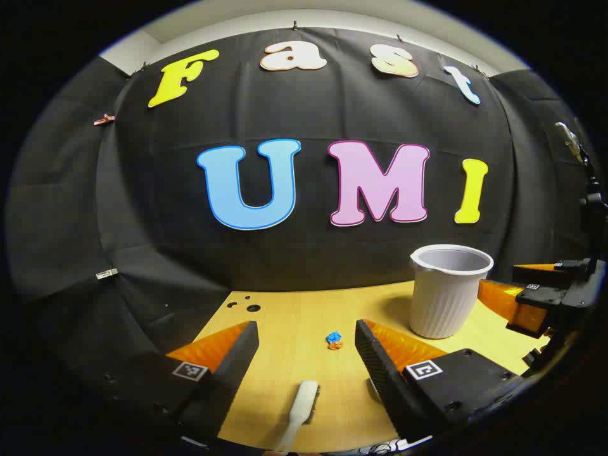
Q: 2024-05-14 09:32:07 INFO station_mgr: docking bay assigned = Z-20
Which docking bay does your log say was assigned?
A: Z-20
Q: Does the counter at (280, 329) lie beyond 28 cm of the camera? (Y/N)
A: Y
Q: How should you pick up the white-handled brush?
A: Grip it by its handle
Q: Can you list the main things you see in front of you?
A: I see a grey bin, a brush, a small blue and orange item, a wooden table, and colourful letters on a black backdrop.
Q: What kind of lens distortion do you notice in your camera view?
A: Strong fisheye curvature with dark corners
